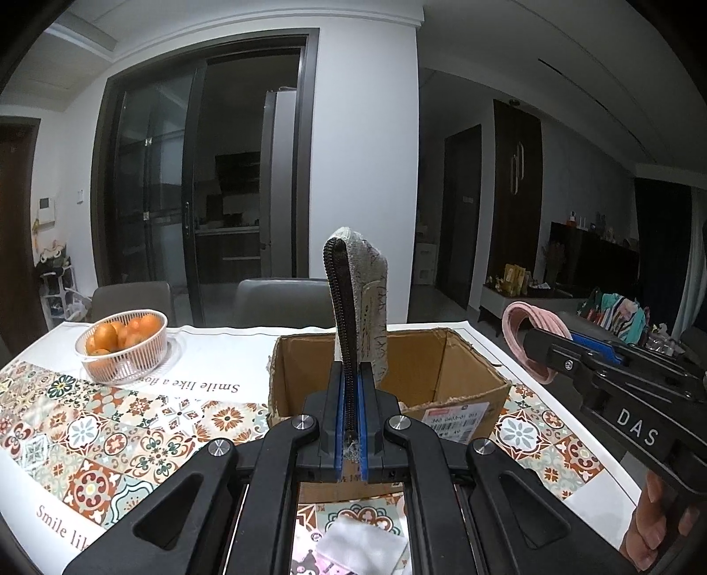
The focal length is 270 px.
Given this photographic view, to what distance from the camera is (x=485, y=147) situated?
7.234 ft

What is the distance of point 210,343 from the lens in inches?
23.06

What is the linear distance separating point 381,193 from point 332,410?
4.714ft

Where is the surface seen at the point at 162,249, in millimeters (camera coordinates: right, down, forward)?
(-1200, -329, 1416)

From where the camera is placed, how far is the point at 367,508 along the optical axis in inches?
9.51

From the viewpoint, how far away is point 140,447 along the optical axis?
10.48 inches

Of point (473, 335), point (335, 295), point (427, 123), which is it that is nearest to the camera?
point (335, 295)

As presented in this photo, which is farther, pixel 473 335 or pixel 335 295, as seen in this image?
pixel 473 335

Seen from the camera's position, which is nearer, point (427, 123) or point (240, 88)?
point (240, 88)

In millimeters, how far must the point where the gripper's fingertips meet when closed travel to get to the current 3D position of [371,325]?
26

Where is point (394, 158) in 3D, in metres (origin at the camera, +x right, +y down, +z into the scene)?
(0.238, -0.770, 1.314)

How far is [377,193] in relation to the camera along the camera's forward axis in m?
1.37

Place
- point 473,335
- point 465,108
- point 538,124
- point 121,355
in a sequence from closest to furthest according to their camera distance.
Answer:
point 121,355 → point 473,335 → point 538,124 → point 465,108

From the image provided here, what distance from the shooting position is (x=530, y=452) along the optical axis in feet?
0.96

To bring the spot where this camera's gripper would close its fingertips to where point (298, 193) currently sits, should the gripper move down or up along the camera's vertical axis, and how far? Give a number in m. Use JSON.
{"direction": "up", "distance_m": 0.595}

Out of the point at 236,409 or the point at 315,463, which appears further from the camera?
the point at 236,409

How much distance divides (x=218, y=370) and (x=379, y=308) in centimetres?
46.4

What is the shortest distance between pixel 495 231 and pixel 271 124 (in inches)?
84.21

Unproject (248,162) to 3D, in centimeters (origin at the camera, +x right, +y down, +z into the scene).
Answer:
(-131.1, -179.5, 302.3)

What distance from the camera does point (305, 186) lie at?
4.340ft

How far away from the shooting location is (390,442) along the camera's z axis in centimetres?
7.4

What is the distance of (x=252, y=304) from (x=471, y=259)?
2650 millimetres

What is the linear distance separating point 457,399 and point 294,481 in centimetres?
19.2

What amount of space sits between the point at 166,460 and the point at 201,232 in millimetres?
3457

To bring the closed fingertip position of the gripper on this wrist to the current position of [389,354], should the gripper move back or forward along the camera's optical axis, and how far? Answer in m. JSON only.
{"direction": "forward", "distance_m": 0.221}

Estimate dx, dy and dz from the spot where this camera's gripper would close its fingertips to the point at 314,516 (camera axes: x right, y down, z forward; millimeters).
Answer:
(-39, 203, 98)

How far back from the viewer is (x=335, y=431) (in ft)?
0.25
